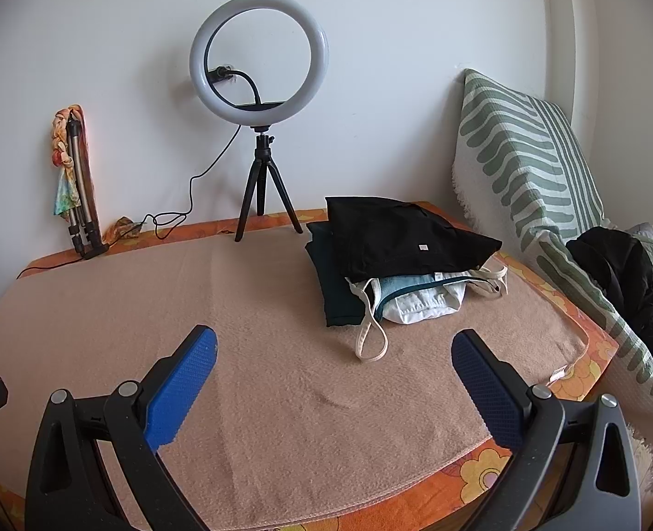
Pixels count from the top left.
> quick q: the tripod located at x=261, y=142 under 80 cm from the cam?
yes
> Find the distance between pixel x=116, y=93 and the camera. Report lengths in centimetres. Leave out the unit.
38.7
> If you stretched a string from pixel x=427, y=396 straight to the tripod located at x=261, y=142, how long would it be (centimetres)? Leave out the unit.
48.5
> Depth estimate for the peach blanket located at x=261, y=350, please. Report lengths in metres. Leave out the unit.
0.310
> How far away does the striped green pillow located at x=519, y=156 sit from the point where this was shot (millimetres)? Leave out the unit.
533
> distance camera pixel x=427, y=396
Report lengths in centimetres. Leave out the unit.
25.9
